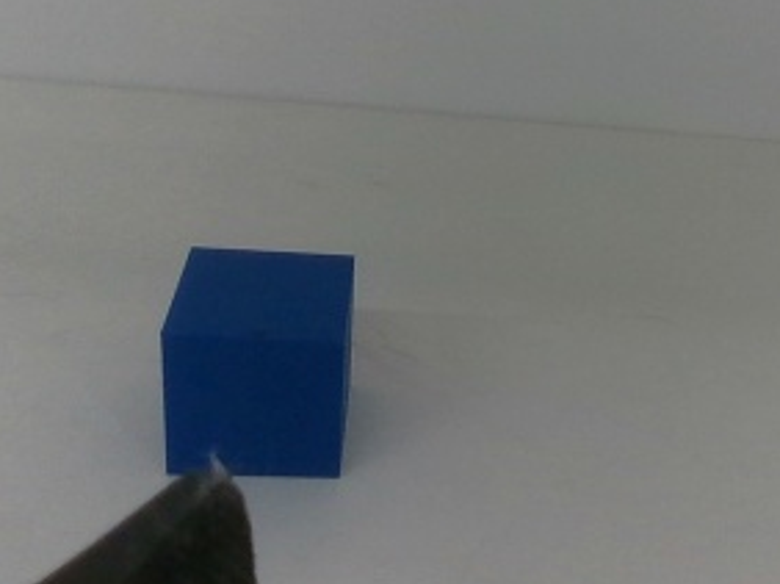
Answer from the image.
Input: Tell me the width of the blue cube in the real world. [centimetres]
Output: 5 cm
Input: How far is the blue cube from where the picture was taken in centimetres?
Output: 36 cm
